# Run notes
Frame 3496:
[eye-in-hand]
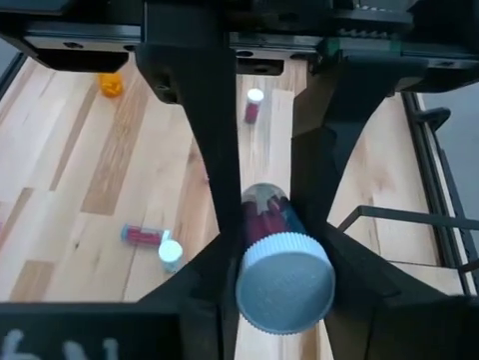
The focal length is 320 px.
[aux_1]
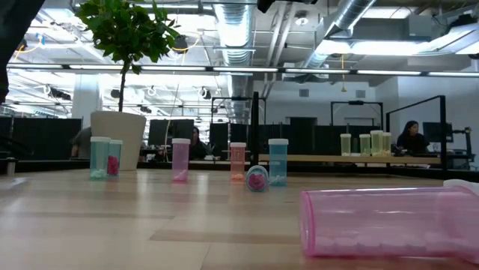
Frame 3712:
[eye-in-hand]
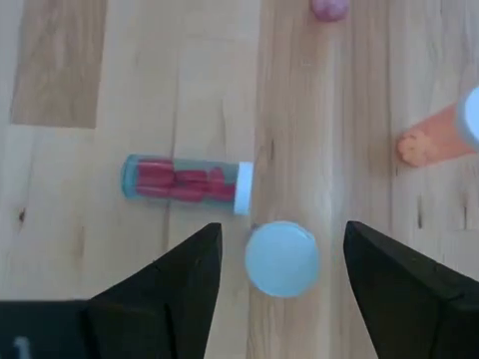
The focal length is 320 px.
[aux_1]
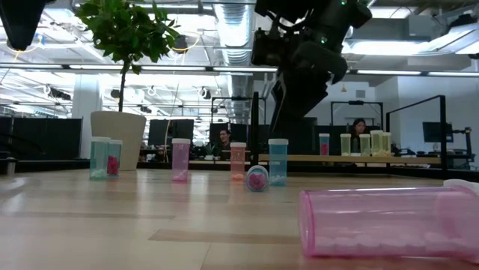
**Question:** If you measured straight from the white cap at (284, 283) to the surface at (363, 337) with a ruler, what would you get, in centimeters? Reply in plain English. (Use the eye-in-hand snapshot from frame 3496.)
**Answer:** The distance separating the white cap at (284, 283) and the surface at (363, 337) is roughly 2 centimetres.

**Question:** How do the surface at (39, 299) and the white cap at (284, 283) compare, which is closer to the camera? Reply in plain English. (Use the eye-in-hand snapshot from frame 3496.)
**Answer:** Looking at the surface at (39, 299) and the white cap at (284, 283), what sits nearer the lens is the white cap at (284, 283).

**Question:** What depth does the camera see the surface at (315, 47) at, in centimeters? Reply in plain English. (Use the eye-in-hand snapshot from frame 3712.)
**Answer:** Looking through the camera, the surface at (315, 47) is about 19 centimetres away.

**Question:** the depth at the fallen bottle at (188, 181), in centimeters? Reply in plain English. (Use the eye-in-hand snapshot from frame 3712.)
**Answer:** In camera coordinates, the fallen bottle at (188, 181) has a depth of 16 centimetres.

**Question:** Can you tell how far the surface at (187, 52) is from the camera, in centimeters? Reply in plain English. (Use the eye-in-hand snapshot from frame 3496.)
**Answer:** The depth of the surface at (187, 52) is 9 centimetres.

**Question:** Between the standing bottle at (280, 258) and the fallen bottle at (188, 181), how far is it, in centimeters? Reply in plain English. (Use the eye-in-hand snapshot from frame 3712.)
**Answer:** Taking depth into account, the fallen bottle at (188, 181) and the standing bottle at (280, 258) are 7 centimetres apart.

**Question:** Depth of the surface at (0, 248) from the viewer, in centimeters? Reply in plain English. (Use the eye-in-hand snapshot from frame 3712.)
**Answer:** The camera sees the surface at (0, 248) at a depth of 17 centimetres.

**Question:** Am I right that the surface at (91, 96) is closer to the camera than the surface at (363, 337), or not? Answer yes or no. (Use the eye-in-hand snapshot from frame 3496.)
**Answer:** No

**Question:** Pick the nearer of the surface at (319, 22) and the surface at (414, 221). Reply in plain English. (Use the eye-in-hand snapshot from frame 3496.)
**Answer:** When the surface at (319, 22) and the surface at (414, 221) are compared by distance to the camera, the closer is the surface at (319, 22).

